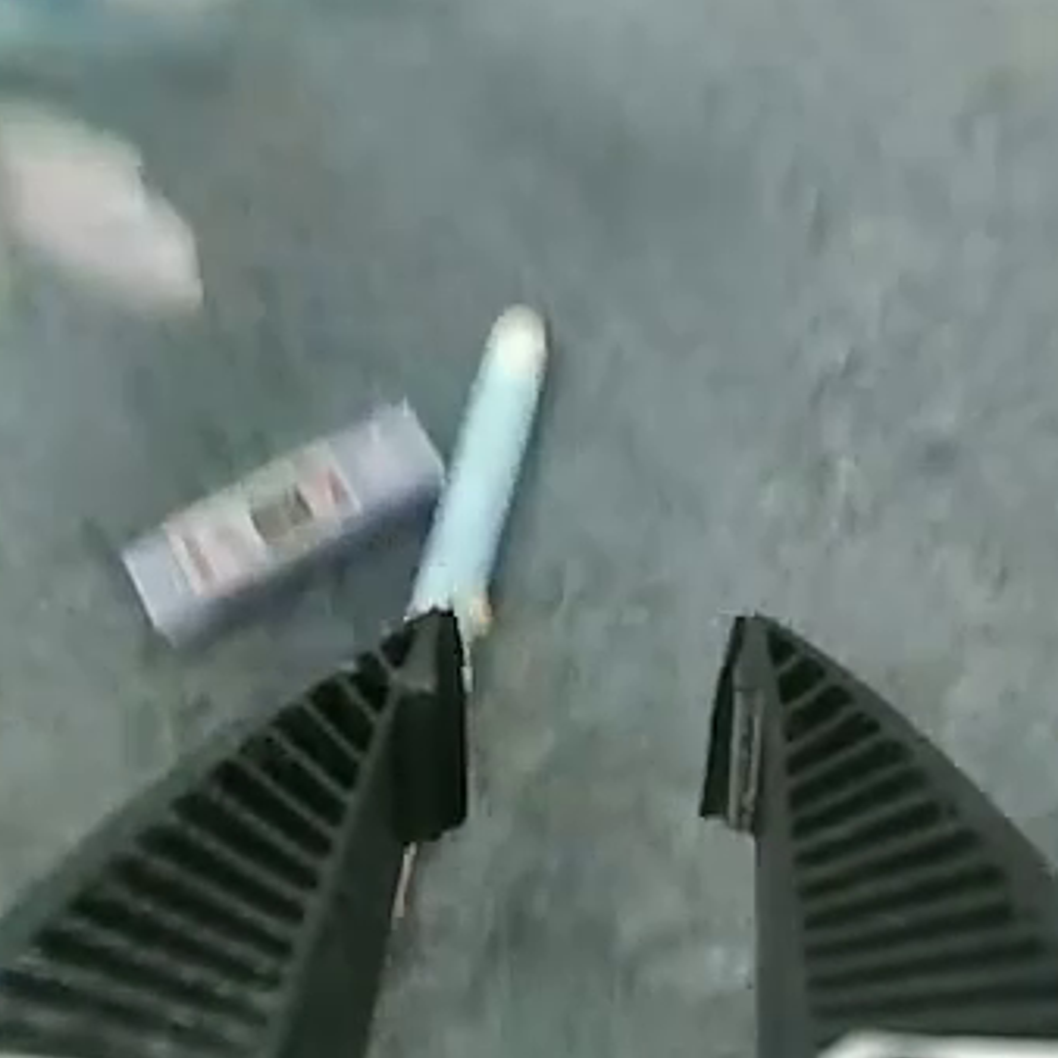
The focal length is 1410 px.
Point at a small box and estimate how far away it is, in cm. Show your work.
Location: (361, 477)
Edges: (142, 601), (427, 438)
Size in the image = √((427 − 142)² + (601 − 438)²) = 328 px
True size ≈ 6.2 cm
Depth = focal length × true size ÷ size in the image = 1410 × 6.2 ÷ 328 = 26.7 cm
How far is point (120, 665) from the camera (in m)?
0.262
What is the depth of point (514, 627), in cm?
26.5
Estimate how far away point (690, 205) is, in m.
0.311
